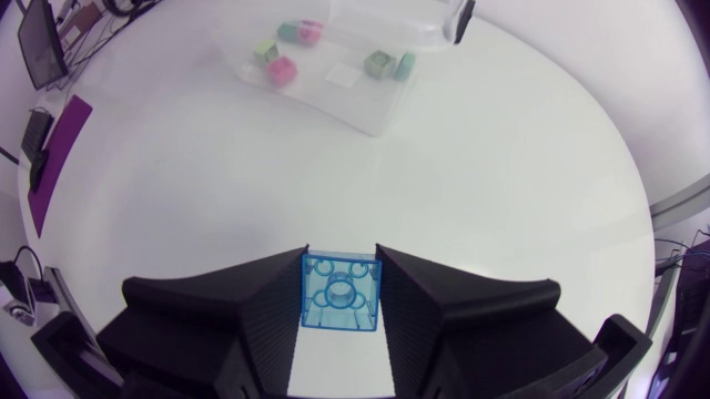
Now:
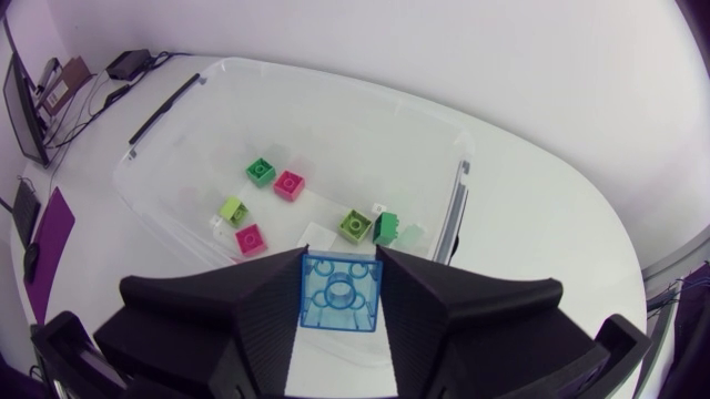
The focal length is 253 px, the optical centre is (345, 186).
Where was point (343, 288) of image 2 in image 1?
moved
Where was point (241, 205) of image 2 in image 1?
[273, 46]
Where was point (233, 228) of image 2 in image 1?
[263, 67]
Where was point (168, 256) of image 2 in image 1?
[191, 102]
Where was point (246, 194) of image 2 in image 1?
[277, 43]
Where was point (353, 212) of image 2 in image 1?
[378, 51]
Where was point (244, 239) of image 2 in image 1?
[275, 68]
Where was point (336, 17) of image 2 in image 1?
out of view
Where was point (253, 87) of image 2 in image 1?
out of view
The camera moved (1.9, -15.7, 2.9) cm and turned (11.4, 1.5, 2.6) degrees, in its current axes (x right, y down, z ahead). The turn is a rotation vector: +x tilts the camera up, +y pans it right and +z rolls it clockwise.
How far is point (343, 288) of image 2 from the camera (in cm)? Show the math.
Same point in image 1: it moved, so can't triangulate
Estimated depth ≈ 9.1 cm
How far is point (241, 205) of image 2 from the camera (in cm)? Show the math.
Same point in image 1: (273, 46)
Lens distortion: too large to triangulate
Estimated depth ≈ 31.5 cm
